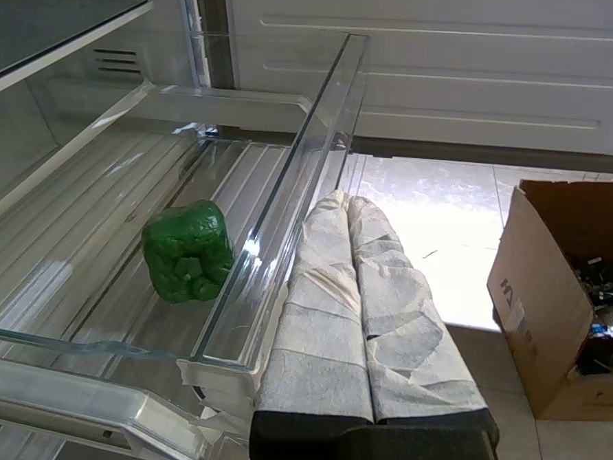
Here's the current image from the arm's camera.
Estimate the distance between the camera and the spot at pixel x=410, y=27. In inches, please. 19.4 in, roughly.
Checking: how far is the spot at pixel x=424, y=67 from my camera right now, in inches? Maybe 20.3 in.
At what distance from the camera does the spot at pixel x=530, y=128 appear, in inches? About 21.3 in.
